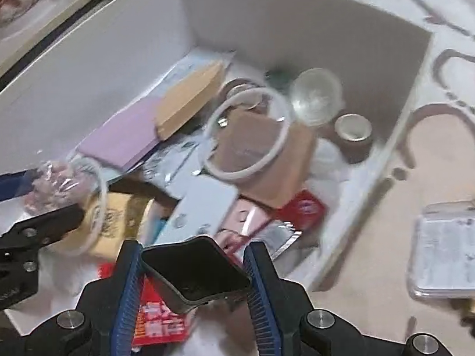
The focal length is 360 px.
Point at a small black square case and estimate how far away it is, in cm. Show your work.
Position in the image: (192, 270)
Endpoints: (154, 283), (236, 264)
Size in the image = √((236 − 154)² + (283 − 264)²) = 84 px
Real size ≈ 2.5 cm
Depth = focal length × real size / size in the image = 360 × 2.5 / 84 = 10.7 cm
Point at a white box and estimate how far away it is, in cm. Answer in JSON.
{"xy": [308, 11], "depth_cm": 27.3}
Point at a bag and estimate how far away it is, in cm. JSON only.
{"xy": [55, 182], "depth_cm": 25.3}
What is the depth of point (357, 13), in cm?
24.1
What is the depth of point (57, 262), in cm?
27.2
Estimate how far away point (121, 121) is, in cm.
33.3
